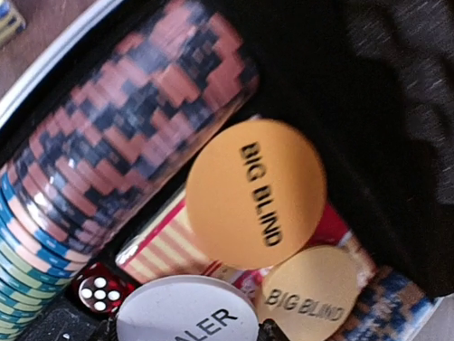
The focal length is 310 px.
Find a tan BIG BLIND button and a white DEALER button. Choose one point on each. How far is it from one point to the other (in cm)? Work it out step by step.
Tan BIG BLIND button: pixel (256, 189), depth ≈ 9.2 cm
White DEALER button: pixel (185, 327), depth ≈ 8.7 cm
Offset in the image plane ≈ 4.8 cm
Depth offset = 9.2 - 8.7 = 0.5 cm
Straight-line distance = √(offset in the image plane² + depth offset²) = √(4.8² + 0.5²) = 4.8 cm
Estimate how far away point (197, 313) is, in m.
0.09
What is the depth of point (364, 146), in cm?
8.7
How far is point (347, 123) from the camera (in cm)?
8.5
